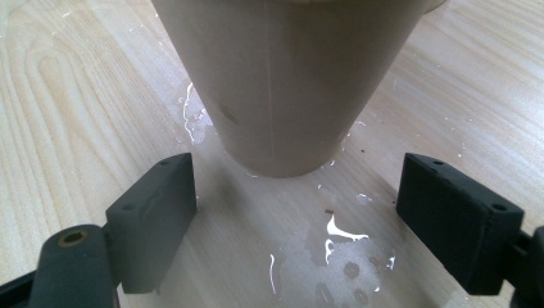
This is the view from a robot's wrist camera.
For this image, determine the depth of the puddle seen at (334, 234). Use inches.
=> Approximately 3.9 inches.
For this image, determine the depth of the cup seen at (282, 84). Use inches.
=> Approximately 2.2 inches.
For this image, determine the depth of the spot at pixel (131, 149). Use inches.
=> Approximately 4.6 inches.
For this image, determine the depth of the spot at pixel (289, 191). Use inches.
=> Approximately 4.2 inches.
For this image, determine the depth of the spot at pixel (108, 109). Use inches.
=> Approximately 5.1 inches.
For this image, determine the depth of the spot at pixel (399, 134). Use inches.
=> Approximately 4.7 inches.
